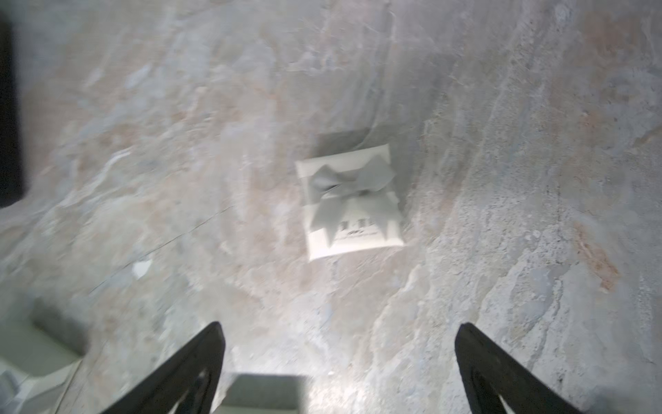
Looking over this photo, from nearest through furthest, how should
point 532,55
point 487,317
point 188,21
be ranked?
point 487,317 < point 532,55 < point 188,21

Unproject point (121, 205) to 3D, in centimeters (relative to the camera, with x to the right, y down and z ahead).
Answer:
(-22.0, 0.1, 23.7)

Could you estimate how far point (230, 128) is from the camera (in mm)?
238

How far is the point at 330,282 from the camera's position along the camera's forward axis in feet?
0.71

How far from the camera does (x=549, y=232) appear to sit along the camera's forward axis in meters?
0.21

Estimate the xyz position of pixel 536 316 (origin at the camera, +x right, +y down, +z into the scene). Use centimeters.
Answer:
(17.4, 9.2, 20.3)

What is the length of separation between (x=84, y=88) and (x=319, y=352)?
35.8 centimetres

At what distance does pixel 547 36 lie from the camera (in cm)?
22.7

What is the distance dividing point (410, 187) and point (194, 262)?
0.22 meters

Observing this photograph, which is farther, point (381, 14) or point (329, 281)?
point (381, 14)

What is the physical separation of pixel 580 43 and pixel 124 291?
1.637 ft

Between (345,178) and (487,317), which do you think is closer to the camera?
(345,178)

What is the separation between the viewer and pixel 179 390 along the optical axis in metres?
0.07

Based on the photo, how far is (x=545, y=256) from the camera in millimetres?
208

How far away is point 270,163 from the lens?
0.23 meters

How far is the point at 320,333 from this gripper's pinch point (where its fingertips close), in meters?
0.13

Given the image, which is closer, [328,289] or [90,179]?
[328,289]

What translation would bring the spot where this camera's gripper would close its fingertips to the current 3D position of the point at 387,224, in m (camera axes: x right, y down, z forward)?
(0.039, -0.037, 0.085)

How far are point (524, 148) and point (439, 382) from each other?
213 mm

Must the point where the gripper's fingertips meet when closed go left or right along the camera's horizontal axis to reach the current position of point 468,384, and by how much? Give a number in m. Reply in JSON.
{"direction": "right", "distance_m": 0.048}

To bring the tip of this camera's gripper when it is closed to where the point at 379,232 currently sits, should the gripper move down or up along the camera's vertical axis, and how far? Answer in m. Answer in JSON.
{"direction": "up", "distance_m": 0.031}

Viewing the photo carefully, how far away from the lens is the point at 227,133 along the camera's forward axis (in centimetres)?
23.7

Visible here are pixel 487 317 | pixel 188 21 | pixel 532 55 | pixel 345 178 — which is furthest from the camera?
pixel 188 21

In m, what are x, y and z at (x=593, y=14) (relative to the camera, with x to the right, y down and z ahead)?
(0.251, -0.174, 0.226)

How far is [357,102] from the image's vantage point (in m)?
0.23

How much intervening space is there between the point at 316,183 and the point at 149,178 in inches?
7.29

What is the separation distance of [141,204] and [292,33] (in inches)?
8.90
